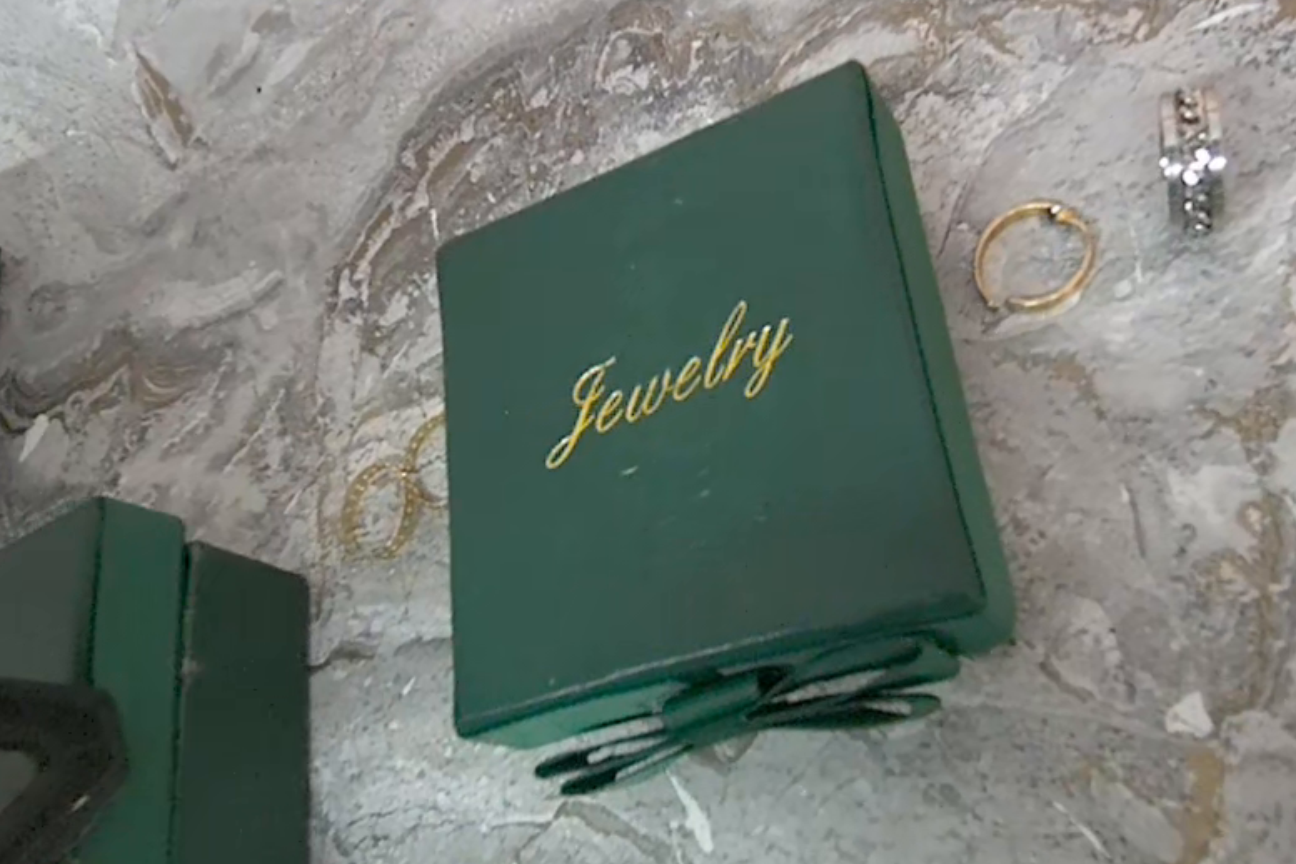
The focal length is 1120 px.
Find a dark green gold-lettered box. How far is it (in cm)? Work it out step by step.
Position in the image: (719, 506)
Endpoints: (615, 171), (751, 727)
Span in the image = sqrt((751 - 615)**2 + (727 - 171)**2) = 572 px
Actual span ~ 9.2 cm
Distance = focal length * actual span / span in the image = 1120 * 9.2 / 572 = 18.0 cm
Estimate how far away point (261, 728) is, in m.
0.22
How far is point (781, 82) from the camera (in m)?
0.23
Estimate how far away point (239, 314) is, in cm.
28.5
